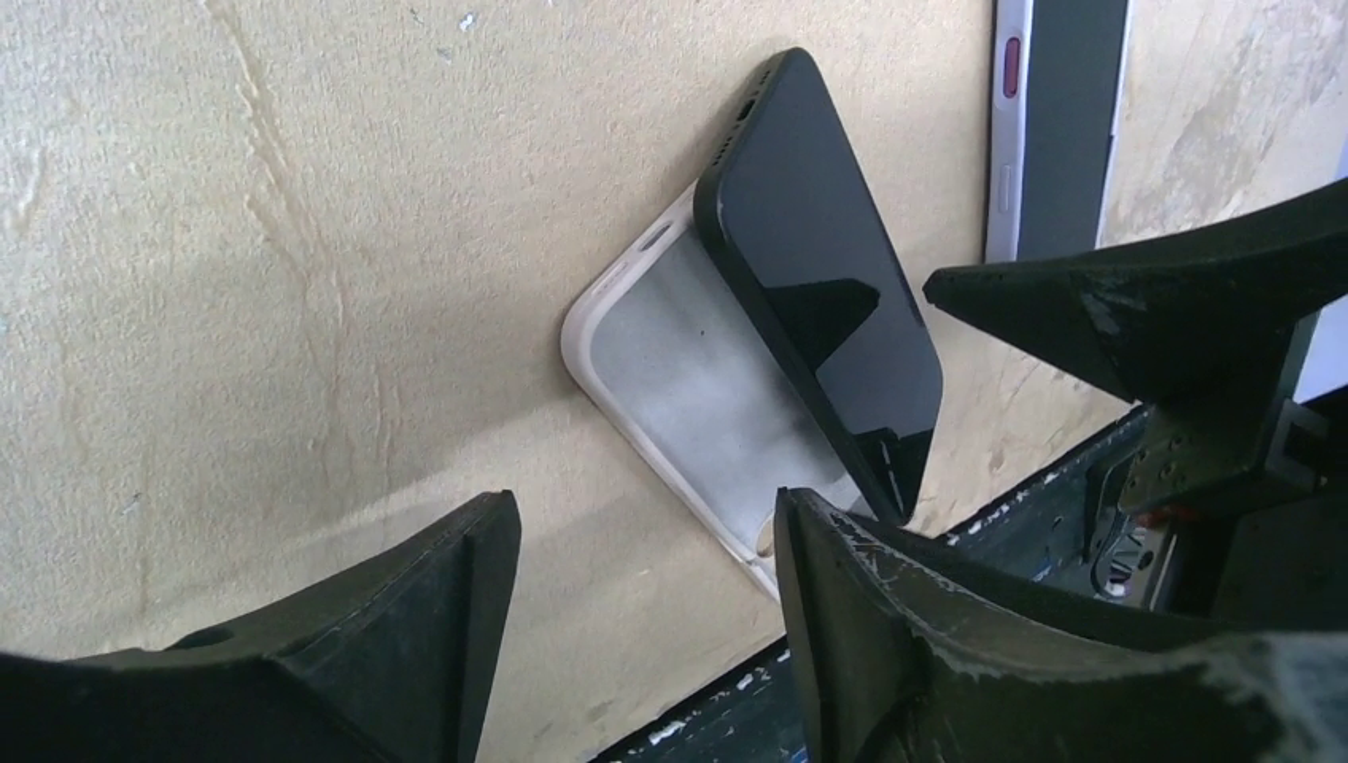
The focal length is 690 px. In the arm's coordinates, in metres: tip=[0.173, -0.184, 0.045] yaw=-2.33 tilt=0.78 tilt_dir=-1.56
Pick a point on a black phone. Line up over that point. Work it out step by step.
Black phone: at (798, 245)
Spot straight below the gripper: (564, 443)
Error right in the image ≈ 0.058 m
Error up in the image ≈ 0.049 m
Image right, in the arm's axes = (cos(yaw), sin(yaw)) = (cos(-2.33), sin(-2.33)) = (-0.688, -0.725)
Image up, in the arm's axes = (-sin(yaw), cos(yaw)) = (0.725, -0.688)
Move = error right × image right + error up × image up = 0.058 × (-0.688, -0.725) + 0.049 × (0.725, -0.688) = (-0.004, -0.076) m
Target = tip + move = (0.173, -0.184) + (-0.004, -0.076) = (0.169, -0.260) m
Distance to move = √((-0.004)² + (-0.076)²) = 0.076 m
Lined up before moving (within 0.02 m)? 0.076 ≥ 0.02, so no
